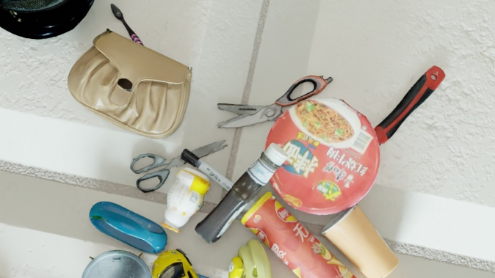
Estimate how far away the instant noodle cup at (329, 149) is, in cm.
113.5
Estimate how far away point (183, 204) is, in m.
1.118
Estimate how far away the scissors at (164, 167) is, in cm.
118.5
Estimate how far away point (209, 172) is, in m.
1.162
